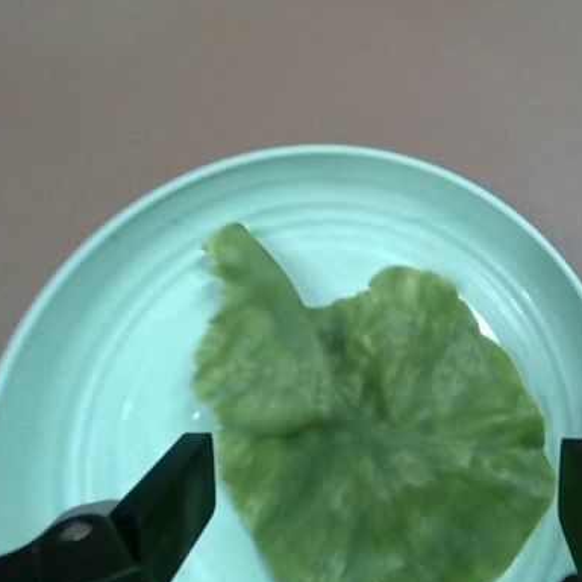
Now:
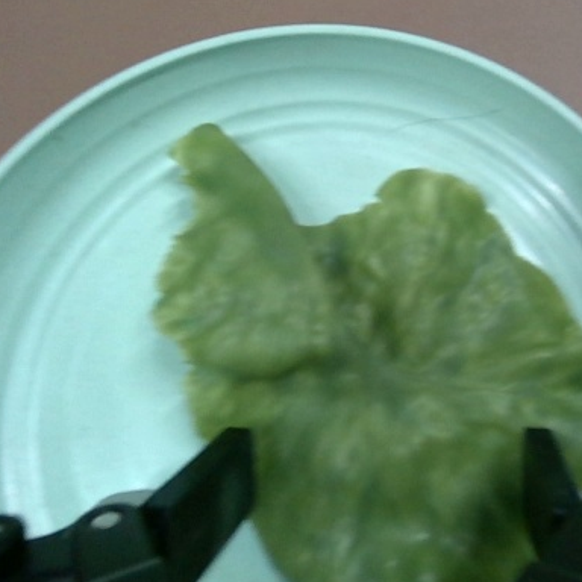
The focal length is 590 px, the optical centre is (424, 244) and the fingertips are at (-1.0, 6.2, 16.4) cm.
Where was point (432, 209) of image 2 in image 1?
[414, 299]
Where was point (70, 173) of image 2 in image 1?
[121, 264]
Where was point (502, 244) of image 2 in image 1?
[469, 325]
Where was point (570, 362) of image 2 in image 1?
[520, 426]
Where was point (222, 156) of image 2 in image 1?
[246, 253]
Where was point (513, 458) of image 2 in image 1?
[474, 501]
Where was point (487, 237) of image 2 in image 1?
[457, 319]
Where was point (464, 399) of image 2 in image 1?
[436, 454]
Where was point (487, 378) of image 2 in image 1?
[454, 437]
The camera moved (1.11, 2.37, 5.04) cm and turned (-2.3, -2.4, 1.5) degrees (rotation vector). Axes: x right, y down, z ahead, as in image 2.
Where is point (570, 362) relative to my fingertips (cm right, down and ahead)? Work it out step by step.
Match in image 1: (520, 426)
Lens distortion: small
With the camera's turn undone = (520, 426) rotated by (2.3, 2.4, -1.5) degrees = (549, 399)
Parallax in y = 399 - 362 = 37 px
Pixels from centre = 399 - 244 = 155 px
Depth = (focal length * move down - pixels from centre * move ahead) / parallax = (590 * 2.37 - 155 * 5.04) / 37 = (1398.3 - 781.2) / 37 = 617.1 / 37 = 16.7 cm
Right of the camera = (x - centre x) * depth / focal length = (570 - 424) * 16.7 / 590 = 4.1 cm
Down from the camera = (y - centre y) * depth / focal length = (362 - 244) * 16.7 / 590 = 3.3 cm
From the fingertips = (right, down, depth) - fingertips = (4.1, 3.3, 16.7) - (-1.0, 6.2, 16.4) = (5.1, -2.9, 0.3) cm
Between the fingers? no
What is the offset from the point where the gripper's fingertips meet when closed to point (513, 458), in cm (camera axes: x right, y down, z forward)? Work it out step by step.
Match in image 1: (474, 501)
Lens distortion: too large to triangulate
Estimated depth ~ 15.2 cm
Right of the camera = (x - centre x) * depth / focal length = (513 - 424) * 15.2 / 590 = 2.3 cm
Down from the camera = (y - centre y) * depth / focal length = (458 - 244) * 15.2 / 590 = 5.5 cm
From the fingertips = (right, down, depth) - fingertips = (2.3, 5.5, 15.2) - (-1.0, 6.2, 16.4) = (3.3, -0.7, -1.2) cm
Between the fingers? maybe
